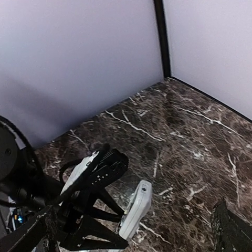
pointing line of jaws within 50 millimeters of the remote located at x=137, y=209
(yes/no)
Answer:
No
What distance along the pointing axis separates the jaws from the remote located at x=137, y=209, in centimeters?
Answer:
7.0 centimeters
